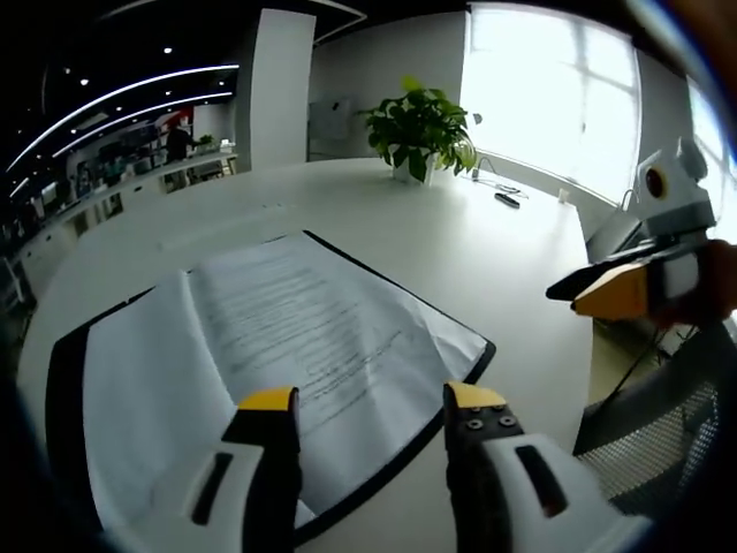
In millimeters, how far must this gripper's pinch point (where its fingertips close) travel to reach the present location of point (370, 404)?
35

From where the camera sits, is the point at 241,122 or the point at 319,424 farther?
the point at 241,122

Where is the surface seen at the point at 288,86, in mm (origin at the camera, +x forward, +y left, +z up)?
(1981, 929, 2121)

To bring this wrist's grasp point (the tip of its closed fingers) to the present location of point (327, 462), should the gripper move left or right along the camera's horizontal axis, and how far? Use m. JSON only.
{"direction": "left", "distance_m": 0.028}

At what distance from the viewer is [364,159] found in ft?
4.055

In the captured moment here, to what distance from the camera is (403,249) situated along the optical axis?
13.60 inches

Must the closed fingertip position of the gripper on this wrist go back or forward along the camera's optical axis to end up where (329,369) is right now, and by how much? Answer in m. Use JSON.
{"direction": "forward", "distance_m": 0.047}

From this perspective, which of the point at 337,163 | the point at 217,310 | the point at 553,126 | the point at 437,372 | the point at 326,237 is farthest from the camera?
the point at 553,126

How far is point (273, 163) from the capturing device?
7.889ft

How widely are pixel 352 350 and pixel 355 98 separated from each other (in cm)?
335.7

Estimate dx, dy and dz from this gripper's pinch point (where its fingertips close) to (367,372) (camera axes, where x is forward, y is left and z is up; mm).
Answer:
(47, 6, -9)

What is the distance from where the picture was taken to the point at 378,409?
13.9cm

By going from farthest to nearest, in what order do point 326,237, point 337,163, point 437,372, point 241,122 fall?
point 241,122 > point 337,163 > point 326,237 > point 437,372

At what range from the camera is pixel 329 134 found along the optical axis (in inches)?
111.73

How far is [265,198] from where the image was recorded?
1.737 feet

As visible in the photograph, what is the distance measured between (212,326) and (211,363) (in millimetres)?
41

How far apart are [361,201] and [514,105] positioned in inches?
82.35

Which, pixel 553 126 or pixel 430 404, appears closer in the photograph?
pixel 430 404

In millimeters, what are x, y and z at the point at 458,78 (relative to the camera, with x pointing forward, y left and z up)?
(1664, -853, 1929)

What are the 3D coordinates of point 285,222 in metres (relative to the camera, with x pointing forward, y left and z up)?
(0.402, 0.153, 0.095)

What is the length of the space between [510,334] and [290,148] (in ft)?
9.705

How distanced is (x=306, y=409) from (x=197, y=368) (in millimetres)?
96

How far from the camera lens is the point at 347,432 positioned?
0.124 metres

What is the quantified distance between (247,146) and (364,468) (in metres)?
2.903

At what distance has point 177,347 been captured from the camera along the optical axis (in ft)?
0.510

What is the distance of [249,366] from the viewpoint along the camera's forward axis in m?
0.154

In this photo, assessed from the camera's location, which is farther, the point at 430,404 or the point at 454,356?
the point at 454,356
